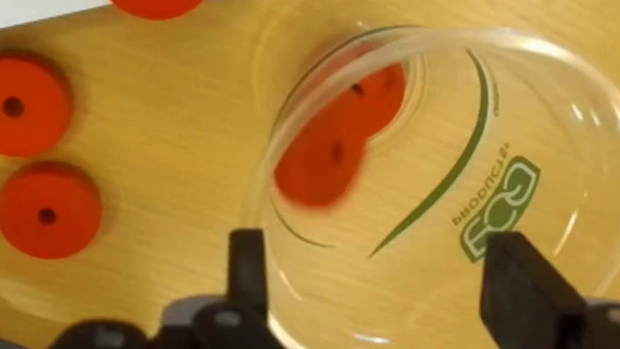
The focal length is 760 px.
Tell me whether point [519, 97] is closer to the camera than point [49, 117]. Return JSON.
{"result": false}

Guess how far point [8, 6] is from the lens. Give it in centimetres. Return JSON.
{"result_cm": 22.0}

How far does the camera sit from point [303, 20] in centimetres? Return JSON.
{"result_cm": 26.1}

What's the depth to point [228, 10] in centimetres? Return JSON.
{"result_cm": 25.5}

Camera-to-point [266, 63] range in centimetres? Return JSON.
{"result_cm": 26.6}

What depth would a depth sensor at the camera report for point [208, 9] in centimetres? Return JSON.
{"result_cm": 25.3}

